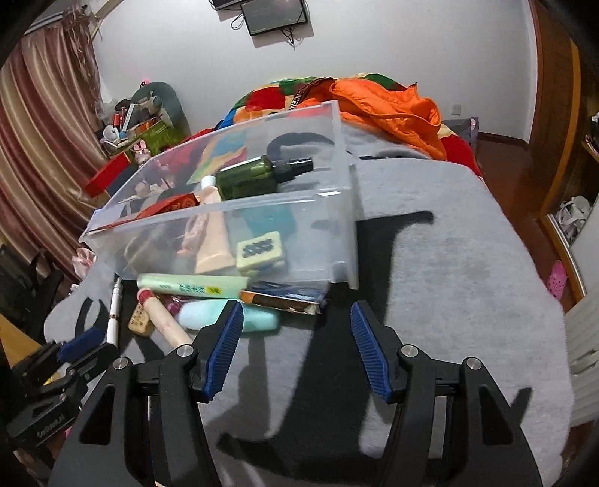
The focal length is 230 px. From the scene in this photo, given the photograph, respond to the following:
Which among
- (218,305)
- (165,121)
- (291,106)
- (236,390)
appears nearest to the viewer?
(236,390)

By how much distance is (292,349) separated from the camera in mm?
125

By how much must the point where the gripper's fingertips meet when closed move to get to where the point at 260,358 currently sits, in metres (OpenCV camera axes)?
(-0.021, 0.028, -0.005)

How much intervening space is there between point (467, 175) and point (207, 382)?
30.0cm

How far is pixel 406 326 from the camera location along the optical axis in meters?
0.120

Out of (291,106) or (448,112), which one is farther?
(448,112)

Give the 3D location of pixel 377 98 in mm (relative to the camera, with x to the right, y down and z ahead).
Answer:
(171, -309, 382)

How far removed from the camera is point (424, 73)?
1.114m

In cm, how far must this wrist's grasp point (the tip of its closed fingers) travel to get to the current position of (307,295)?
1.2

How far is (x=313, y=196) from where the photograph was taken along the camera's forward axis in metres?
0.096

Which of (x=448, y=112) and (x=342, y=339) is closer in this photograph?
(x=342, y=339)

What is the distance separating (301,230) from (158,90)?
2.059 meters

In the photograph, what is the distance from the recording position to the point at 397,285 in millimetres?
139

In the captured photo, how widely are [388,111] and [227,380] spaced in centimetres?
48.4

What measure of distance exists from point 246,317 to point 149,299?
8.3 cm

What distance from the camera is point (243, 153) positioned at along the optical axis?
0.246m

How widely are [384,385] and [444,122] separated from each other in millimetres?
1800

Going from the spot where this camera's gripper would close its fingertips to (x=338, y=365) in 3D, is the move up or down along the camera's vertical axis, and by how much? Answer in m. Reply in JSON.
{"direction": "down", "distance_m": 0.027}

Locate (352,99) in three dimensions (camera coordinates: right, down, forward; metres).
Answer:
(0.114, -0.298, 0.384)

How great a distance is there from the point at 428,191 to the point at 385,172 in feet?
0.162

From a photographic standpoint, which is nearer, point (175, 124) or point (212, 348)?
point (212, 348)

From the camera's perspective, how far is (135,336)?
15.2cm

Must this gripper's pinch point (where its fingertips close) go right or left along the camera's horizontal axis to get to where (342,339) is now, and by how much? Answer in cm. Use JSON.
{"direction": "right", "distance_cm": 2.6}

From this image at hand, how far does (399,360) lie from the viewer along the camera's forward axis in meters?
0.069

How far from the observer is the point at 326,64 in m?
1.227

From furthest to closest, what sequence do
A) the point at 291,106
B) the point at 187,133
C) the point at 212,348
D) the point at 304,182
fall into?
the point at 187,133, the point at 291,106, the point at 304,182, the point at 212,348

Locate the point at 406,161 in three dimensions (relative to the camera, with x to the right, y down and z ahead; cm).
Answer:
(12.4, -9.7, 22.3)
